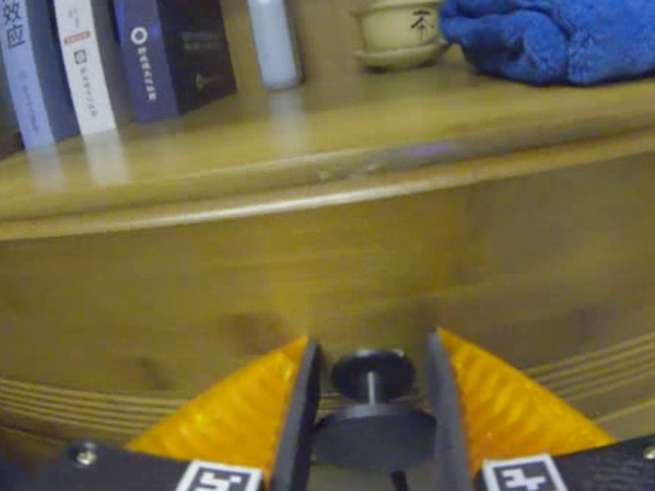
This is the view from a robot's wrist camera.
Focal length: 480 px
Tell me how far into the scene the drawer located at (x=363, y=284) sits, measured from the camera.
0.142 m from the camera.
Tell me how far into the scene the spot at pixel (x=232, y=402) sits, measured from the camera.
0.117 m from the camera.
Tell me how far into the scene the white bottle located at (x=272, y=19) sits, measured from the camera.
0.346 m from the camera.
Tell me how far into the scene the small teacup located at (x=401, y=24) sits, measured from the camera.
0.327 m from the camera.
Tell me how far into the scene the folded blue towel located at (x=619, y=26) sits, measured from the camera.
0.147 m from the camera.
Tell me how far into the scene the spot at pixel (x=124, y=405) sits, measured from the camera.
0.182 m from the camera.
